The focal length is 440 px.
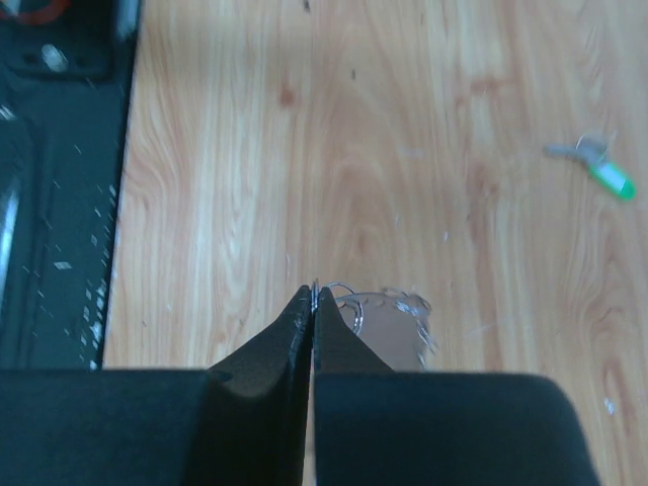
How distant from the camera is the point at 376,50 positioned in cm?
35.8

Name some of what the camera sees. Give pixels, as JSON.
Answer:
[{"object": "keyring", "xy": [391, 326]}]

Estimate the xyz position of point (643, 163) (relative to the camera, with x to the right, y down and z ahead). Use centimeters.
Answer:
(27.3, -6.8, 36.2)

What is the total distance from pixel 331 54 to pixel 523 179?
0.186 m

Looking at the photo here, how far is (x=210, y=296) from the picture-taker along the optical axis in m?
0.299

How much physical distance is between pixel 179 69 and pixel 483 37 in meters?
0.257

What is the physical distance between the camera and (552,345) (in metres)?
0.318

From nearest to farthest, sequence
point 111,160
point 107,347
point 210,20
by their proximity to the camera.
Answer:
1. point 107,347
2. point 111,160
3. point 210,20

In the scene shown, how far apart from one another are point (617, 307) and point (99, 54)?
43.7 cm

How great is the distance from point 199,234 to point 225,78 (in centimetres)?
12.6

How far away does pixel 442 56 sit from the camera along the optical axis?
1.195 ft

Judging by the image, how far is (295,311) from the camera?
0.388 ft

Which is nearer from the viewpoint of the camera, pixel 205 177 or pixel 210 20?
pixel 205 177

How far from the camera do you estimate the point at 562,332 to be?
1.052ft

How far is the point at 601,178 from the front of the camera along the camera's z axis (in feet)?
1.149

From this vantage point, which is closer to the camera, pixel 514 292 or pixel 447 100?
pixel 514 292

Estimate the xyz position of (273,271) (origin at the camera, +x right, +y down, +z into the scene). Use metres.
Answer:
(-0.035, 0.020, 0.308)

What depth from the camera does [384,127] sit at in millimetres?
343
